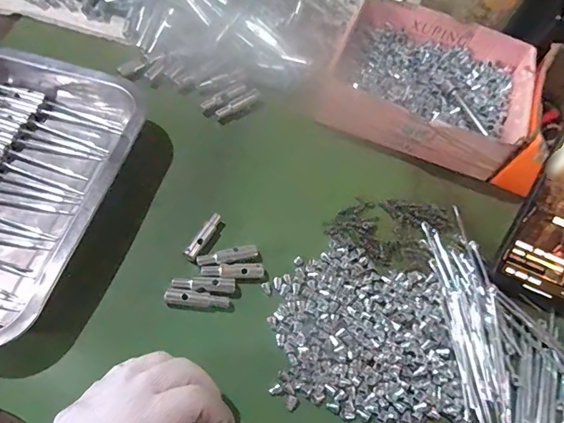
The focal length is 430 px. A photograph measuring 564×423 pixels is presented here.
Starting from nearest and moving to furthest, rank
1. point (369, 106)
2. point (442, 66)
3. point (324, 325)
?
point (324, 325) → point (369, 106) → point (442, 66)

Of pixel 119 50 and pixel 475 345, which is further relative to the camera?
pixel 119 50

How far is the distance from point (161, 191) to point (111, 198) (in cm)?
5.8

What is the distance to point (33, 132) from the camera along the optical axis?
1.268 ft

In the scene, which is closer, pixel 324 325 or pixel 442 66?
pixel 324 325

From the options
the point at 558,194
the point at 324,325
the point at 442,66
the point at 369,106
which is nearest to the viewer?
the point at 324,325

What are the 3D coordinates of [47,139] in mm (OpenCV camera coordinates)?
(-221, -67, 390)

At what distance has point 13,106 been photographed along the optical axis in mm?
388

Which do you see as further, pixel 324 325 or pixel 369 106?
pixel 369 106

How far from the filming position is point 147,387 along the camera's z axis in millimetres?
241

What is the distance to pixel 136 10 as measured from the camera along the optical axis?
0.466 meters

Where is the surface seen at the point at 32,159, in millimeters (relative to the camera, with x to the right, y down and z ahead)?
(-230, -47, 377)

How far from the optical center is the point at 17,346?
0.870ft

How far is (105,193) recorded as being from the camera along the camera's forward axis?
327 mm

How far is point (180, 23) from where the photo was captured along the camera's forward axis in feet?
1.498

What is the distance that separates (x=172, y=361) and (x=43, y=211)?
189 mm

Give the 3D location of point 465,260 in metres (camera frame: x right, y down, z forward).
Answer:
(0.153, 0.044, 0.385)

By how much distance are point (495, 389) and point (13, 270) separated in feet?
1.269

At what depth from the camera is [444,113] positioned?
17.50 inches

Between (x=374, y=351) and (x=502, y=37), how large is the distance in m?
0.343

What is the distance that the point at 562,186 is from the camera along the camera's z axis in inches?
14.82

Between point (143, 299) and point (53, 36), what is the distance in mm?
301

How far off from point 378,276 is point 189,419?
0.653 feet
